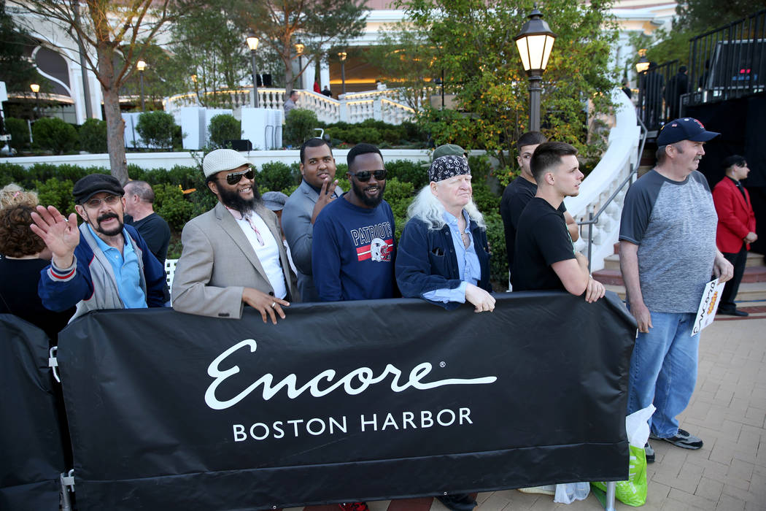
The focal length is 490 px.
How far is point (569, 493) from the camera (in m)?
2.90
